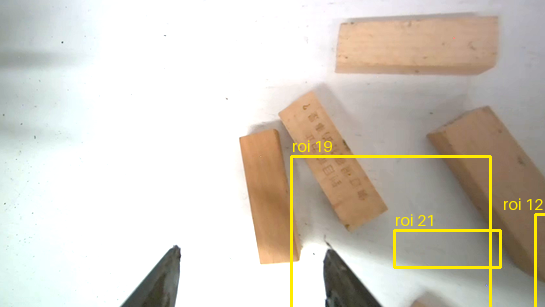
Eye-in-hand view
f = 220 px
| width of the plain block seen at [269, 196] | 2.5 centimetres |
